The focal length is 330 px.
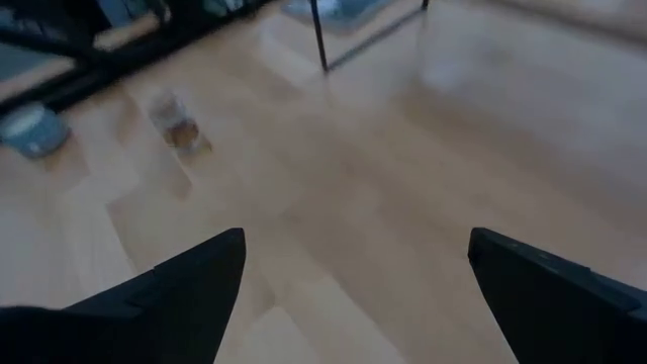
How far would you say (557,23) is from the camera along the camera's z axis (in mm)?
423

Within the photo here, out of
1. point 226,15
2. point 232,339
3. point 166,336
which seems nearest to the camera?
point 166,336

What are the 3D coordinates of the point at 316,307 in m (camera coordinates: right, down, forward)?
(-0.007, 0.096, 0.252)

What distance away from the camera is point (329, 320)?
0.245 meters

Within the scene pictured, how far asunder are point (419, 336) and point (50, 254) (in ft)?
1.164

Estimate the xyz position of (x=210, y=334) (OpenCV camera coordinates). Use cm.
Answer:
(-2.9, 3.8, 8.1)

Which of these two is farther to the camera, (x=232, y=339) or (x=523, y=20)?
(x=523, y=20)

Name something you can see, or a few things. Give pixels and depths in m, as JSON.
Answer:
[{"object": "jar", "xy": [183, 132], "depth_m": 0.365}]

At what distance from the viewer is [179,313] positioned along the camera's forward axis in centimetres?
6.7

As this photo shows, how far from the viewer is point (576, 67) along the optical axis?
36.9 centimetres

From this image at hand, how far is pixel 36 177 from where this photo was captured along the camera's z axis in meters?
0.396

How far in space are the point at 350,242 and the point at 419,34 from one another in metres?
0.328

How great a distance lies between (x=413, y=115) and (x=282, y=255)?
20.6cm

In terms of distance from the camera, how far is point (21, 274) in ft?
1.026

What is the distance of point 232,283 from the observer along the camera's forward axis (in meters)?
0.094

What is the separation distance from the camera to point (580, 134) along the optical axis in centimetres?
31.2

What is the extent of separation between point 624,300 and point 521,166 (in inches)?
10.78

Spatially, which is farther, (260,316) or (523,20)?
(523,20)
